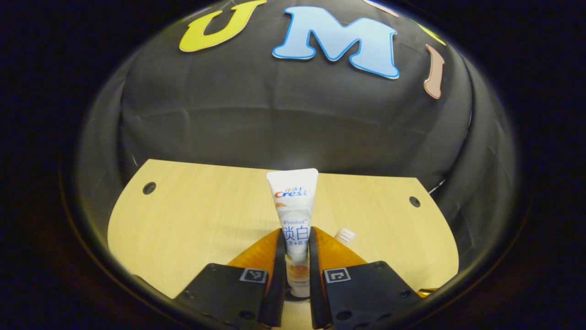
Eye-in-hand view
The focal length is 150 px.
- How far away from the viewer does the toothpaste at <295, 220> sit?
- 10.7 cm
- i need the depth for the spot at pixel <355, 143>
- 49.0 cm
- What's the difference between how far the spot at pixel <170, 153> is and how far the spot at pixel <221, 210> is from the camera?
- 17.1 cm
